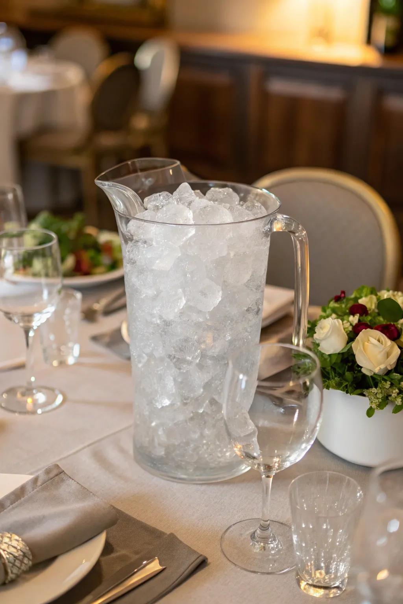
the glass pitcher at [192, 315] est. width:
15 cm
the glass tumbler at [323, 530] camera depth:
83 cm
camera-to-clear wine glass at [270, 439] distance:
85 cm
the clear wine glass at [270, 439] length estimate:
18 cm
